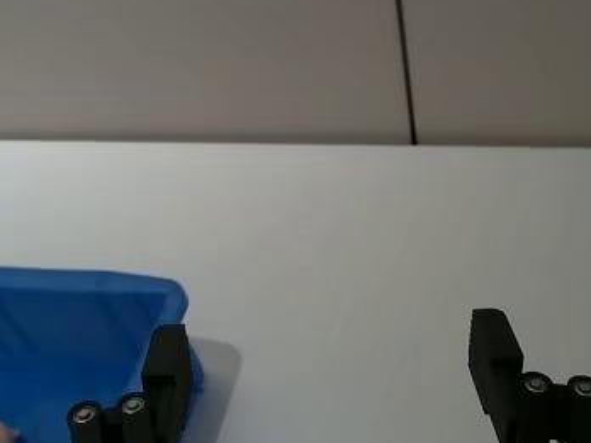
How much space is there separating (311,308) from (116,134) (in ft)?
0.904

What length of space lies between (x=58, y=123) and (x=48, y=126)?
0.045 ft

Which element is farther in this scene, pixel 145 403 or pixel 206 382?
pixel 206 382

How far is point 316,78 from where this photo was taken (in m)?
0.492

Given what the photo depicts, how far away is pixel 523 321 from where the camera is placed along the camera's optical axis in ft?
1.246

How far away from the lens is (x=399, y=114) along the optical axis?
49.4 centimetres

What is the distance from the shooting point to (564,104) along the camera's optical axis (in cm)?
45.1

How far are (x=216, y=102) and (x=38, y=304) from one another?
221 millimetres

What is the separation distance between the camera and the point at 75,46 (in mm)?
532

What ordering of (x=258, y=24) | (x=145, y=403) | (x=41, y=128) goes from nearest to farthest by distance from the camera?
(x=145, y=403) → (x=258, y=24) → (x=41, y=128)

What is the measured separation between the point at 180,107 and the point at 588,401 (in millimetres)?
456

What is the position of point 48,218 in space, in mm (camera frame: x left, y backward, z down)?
(195, -534, -3)

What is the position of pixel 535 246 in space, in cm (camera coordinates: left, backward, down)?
(-14.9, -41.4, 1.6)

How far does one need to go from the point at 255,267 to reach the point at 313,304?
54 mm

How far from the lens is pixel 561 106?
0.452 meters

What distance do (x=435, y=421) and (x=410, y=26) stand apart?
250 millimetres

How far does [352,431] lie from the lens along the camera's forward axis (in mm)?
357

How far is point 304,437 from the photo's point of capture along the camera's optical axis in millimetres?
362

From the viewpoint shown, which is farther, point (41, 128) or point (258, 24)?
point (41, 128)

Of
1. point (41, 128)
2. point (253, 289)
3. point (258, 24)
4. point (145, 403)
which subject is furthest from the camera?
point (41, 128)

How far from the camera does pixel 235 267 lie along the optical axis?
18.01 inches

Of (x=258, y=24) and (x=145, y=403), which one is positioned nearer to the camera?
(x=145, y=403)

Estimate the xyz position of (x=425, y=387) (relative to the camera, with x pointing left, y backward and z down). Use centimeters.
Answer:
(-7.0, -36.5, 8.9)
